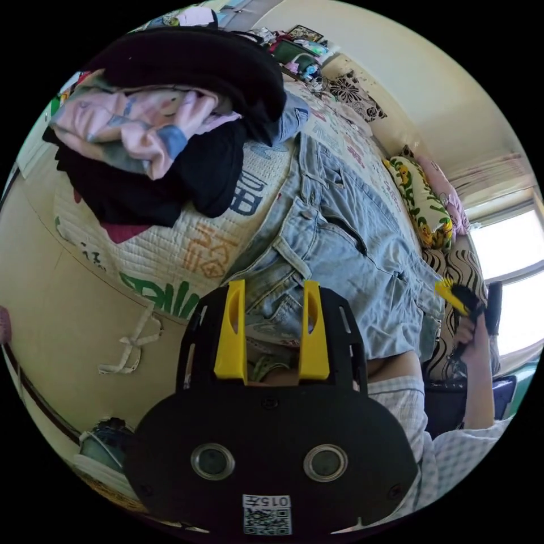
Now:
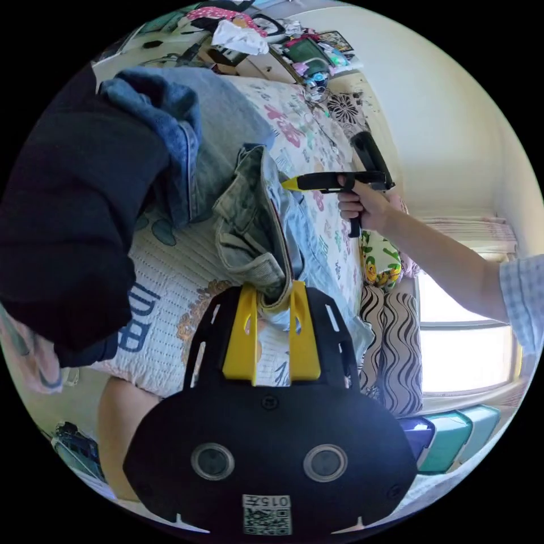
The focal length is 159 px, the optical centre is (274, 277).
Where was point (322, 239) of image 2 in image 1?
[374, 189]
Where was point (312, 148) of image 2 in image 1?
[336, 125]
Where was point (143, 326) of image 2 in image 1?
[254, 199]
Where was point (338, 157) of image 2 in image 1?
[359, 132]
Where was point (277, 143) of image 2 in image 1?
[309, 118]
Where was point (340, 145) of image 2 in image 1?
[357, 122]
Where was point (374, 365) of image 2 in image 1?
[450, 329]
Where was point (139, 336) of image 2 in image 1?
[250, 205]
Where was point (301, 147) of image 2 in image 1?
[328, 122]
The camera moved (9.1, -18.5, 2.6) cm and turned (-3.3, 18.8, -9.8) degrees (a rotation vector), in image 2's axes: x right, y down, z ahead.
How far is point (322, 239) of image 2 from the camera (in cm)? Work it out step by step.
Same point in image 1: (374, 189)
Lens distortion: too large to triangulate
Depth by eye ~ 56.7 cm
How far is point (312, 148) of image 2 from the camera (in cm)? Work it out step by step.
Same point in image 1: (336, 125)
Lens distortion: too large to triangulate
Depth by eye ~ 60.5 cm
